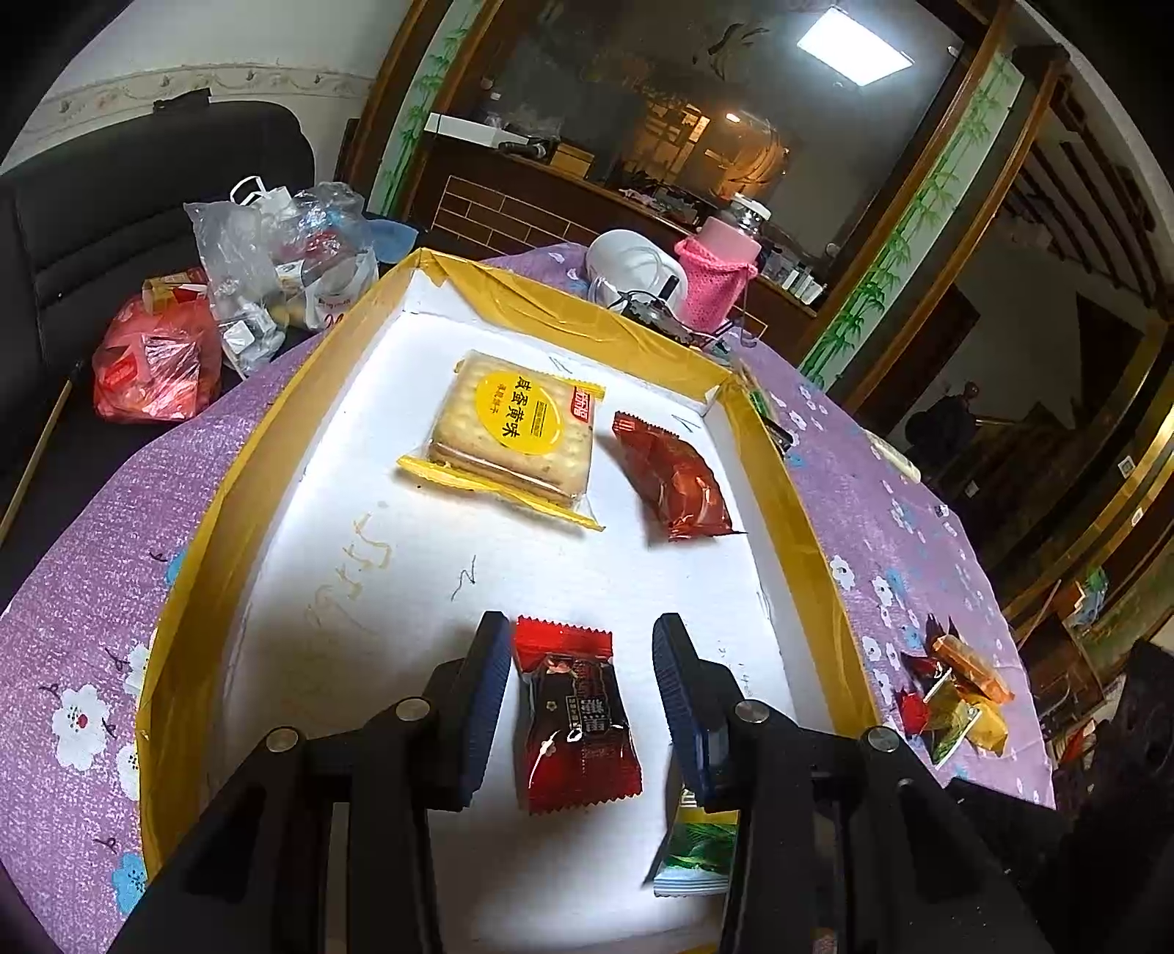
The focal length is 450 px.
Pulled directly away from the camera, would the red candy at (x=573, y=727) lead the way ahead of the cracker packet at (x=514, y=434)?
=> no
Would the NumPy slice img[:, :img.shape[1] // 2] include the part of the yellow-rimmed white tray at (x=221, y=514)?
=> yes
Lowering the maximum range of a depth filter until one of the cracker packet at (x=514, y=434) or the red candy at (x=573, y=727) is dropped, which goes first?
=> the cracker packet
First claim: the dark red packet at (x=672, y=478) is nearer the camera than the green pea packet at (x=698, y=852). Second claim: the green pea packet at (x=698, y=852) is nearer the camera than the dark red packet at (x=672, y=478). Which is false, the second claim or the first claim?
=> the first claim
